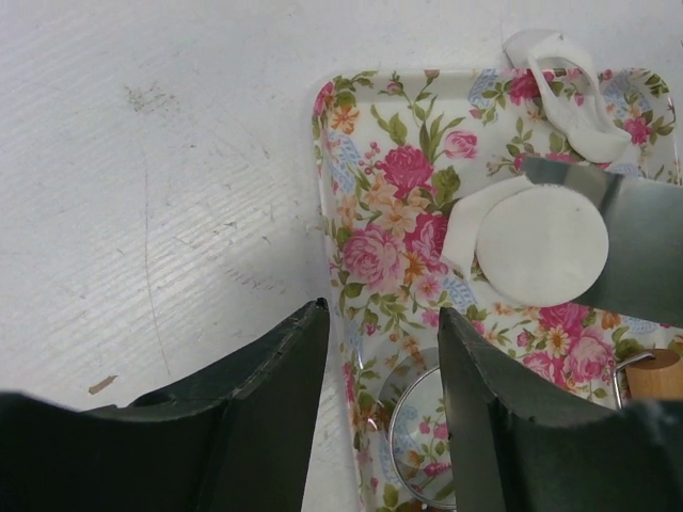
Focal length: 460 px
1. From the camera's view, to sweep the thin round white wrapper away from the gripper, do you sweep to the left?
no
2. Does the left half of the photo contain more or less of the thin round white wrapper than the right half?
less
